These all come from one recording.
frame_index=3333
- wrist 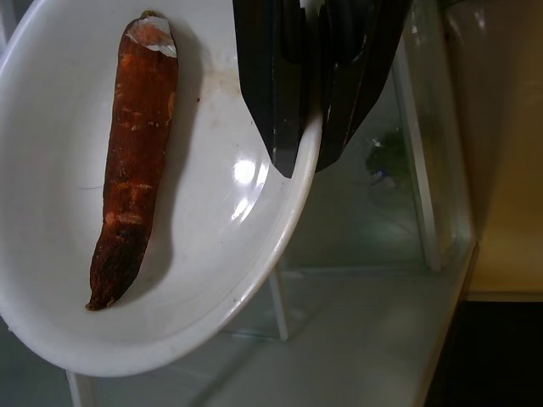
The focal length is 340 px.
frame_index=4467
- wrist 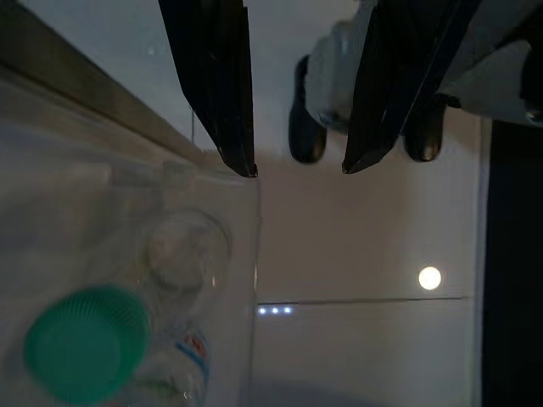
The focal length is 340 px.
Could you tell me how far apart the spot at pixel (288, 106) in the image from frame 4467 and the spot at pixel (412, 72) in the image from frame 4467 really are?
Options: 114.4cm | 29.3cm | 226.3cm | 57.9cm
57.9cm
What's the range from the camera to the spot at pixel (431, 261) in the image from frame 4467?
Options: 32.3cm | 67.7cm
67.7cm
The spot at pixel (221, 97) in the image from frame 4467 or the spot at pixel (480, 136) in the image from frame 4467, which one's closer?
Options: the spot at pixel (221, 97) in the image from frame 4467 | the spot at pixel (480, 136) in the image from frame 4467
the spot at pixel (221, 97) in the image from frame 4467
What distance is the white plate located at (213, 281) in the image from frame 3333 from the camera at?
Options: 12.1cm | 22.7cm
12.1cm
